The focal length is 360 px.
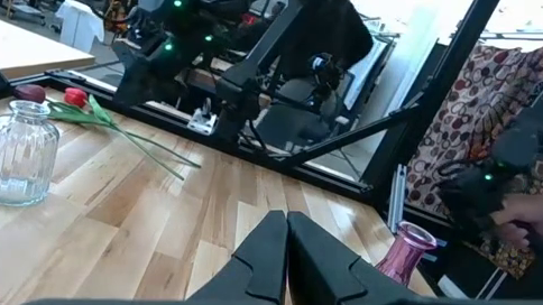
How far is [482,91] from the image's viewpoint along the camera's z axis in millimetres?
3748

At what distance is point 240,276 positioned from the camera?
65 mm

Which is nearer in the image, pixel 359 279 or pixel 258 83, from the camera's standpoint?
pixel 359 279

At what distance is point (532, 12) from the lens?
3657 mm

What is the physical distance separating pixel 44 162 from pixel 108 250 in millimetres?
110

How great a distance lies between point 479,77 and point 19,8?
539.7 centimetres

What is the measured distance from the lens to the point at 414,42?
15.719 ft

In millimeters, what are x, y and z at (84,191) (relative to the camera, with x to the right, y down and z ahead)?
(-226, 47, 426)

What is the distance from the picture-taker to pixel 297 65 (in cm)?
67.7

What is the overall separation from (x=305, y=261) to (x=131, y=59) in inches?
20.69

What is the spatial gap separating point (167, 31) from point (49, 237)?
34.7cm

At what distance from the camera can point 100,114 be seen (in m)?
0.64

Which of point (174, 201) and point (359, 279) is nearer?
point (359, 279)

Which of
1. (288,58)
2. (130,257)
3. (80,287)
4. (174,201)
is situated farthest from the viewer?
(288,58)

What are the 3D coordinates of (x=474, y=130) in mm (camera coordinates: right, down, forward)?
(2002, -214, 3680)

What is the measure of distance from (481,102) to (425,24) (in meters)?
1.51

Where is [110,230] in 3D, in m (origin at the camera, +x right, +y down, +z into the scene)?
(-0.173, 0.084, 0.379)

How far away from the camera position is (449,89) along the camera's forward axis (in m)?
0.77

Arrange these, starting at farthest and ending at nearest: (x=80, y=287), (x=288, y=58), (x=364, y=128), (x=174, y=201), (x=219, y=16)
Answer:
1. (x=364, y=128)
2. (x=288, y=58)
3. (x=219, y=16)
4. (x=174, y=201)
5. (x=80, y=287)

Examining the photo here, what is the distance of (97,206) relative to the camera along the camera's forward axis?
1.335 feet

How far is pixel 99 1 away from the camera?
455.5cm

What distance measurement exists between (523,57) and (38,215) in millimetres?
3866

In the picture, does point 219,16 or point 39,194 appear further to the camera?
point 219,16
